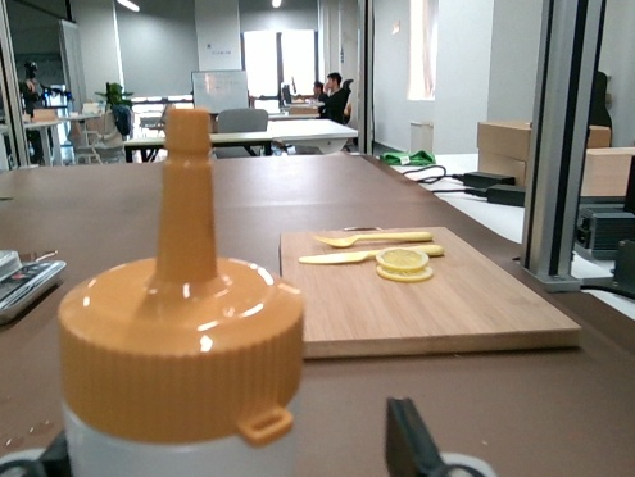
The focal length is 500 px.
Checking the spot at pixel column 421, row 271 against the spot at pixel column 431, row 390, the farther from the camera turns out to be the spot at pixel column 421, row 271.
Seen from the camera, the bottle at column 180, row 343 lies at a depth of 8.8 cm.
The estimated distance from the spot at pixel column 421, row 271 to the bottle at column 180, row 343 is 46.8 cm.
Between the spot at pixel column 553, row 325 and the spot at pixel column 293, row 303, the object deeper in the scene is the spot at pixel column 553, row 325.
